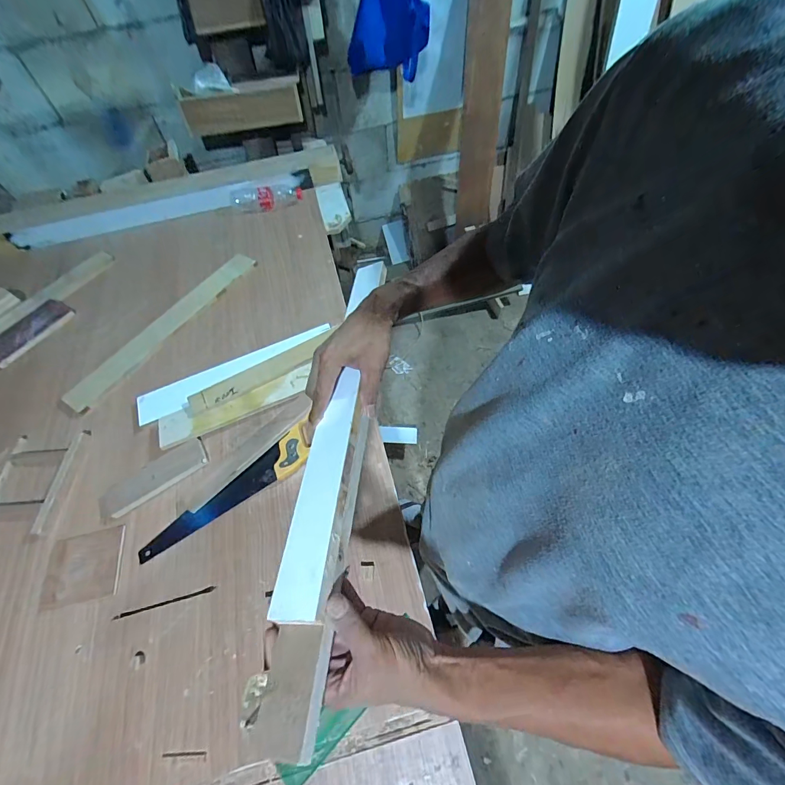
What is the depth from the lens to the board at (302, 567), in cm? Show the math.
Opposite edges: (345, 367), (276, 764)
Physical span across the view ~ 38.7 cm
Span in pixels = sqrt((345 - 276)**2 + (764 - 367)**2) = 403 px
Focal length ~ 370 px
Depth = focal length * physical span / span in pixels = 370 * 38.7 / 403 = 35.5 cm
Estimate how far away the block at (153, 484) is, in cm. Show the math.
Opposite edges: (100, 512), (204, 447)
Physical span across the view ~ 24.4 cm
Span in pixels = sqrt((204 - 100)**2 + (512 - 447)**2) = 123 px
Depth = focal length * physical span / span in pixels = 370 * 24.4 / 123 = 73.4 cm
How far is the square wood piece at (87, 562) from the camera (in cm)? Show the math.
Opposite edges: (123, 525), (40, 610)
Physical span across the view ~ 21.3 cm
Span in pixels = sqrt((123 - 40)**2 + (610 - 525)**2) = 119 px
Depth = focal length * physical span / span in pixels = 370 * 21.3 / 119 = 66.2 cm
